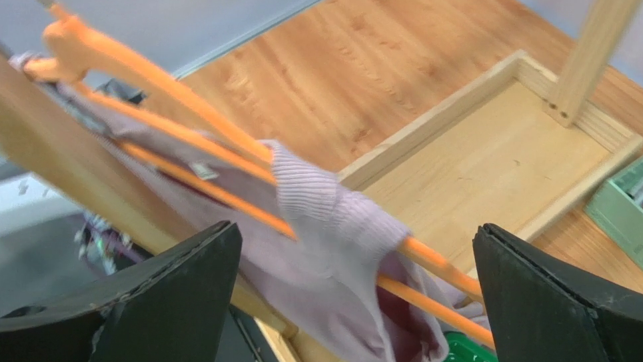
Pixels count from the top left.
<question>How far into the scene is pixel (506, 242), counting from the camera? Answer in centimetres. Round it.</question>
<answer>11</answer>
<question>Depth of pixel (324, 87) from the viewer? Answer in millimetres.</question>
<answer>773</answer>
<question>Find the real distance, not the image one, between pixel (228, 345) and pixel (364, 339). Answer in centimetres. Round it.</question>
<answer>21</answer>
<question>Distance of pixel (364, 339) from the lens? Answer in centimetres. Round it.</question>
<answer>48</answer>
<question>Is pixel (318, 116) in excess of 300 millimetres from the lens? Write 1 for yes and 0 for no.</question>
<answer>1</answer>
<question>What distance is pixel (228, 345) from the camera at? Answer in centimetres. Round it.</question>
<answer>59</answer>
